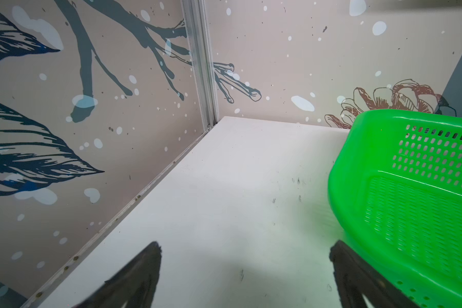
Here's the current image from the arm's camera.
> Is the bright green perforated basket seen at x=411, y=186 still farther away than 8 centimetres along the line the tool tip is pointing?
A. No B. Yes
B.
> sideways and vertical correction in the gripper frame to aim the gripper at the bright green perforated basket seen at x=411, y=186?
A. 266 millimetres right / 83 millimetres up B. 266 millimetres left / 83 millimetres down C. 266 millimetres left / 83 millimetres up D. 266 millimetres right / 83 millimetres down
D.
